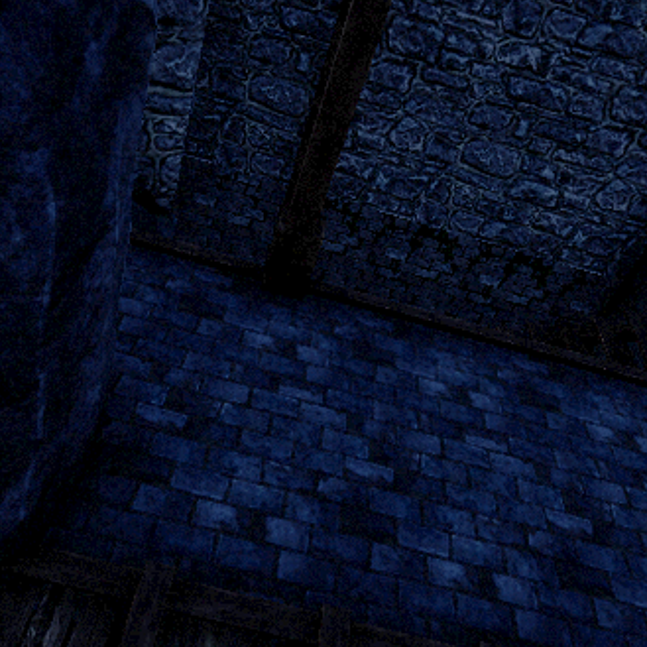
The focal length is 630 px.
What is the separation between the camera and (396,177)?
340 inches

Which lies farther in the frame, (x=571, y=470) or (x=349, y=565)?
(x=571, y=470)

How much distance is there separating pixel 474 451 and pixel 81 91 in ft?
12.5

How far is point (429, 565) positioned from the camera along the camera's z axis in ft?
14.3

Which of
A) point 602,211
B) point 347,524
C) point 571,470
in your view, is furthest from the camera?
point 602,211

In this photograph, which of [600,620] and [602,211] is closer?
[600,620]

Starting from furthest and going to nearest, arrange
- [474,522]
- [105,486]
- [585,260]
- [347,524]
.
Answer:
[585,260] > [474,522] > [347,524] > [105,486]

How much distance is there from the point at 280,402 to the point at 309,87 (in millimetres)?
4684

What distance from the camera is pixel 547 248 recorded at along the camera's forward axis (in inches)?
363

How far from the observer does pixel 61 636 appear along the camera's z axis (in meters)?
3.50

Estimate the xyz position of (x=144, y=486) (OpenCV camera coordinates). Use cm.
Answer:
(-110, 96, 415)

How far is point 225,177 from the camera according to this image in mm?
8890

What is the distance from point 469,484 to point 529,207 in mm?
5162

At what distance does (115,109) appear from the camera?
3195 millimetres

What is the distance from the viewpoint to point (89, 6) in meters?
2.84

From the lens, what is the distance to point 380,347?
5.59 metres

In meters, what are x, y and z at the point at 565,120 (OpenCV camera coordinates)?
(3.15, -2.64, 7.84)

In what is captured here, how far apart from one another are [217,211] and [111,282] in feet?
19.2

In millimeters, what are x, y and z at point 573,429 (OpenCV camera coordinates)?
(2092, 838, 5548)

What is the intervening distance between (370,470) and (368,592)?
31.9 inches

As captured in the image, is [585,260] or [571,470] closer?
[571,470]

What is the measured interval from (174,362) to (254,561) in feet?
5.05

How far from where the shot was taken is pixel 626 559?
4801 mm
